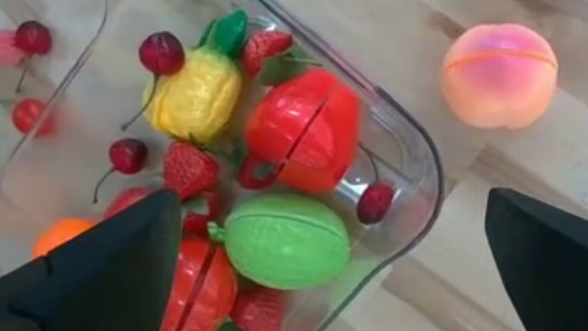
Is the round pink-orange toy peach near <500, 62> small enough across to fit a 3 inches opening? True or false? True
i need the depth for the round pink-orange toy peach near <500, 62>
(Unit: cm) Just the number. 23.3
